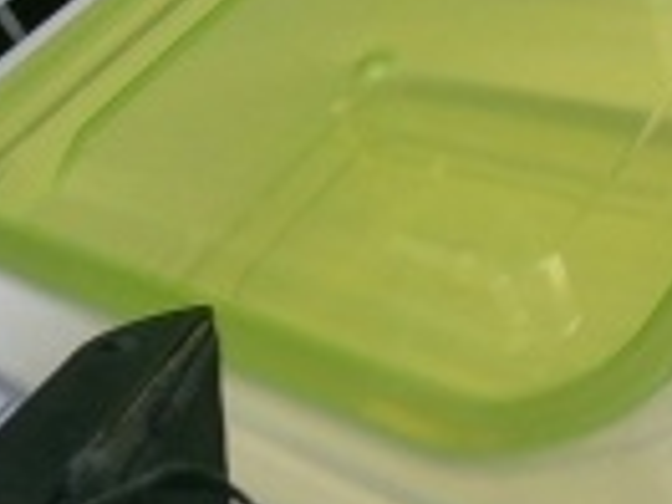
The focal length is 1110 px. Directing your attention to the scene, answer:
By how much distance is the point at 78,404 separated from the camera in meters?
0.085

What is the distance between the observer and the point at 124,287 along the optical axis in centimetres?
15.3

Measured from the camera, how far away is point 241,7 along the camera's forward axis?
221 mm

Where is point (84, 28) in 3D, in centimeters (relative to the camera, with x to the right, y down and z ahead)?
(-4.6, -4.2, 22.0)

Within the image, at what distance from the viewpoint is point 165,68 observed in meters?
0.213

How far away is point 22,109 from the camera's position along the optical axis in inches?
8.12

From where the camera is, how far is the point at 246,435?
195mm

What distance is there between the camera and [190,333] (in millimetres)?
96

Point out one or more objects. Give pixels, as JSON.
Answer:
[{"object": "box", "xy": [501, 190]}]

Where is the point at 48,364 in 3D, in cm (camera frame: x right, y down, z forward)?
(-5.7, 2.3, 23.5)

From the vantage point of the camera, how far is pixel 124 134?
20.0cm
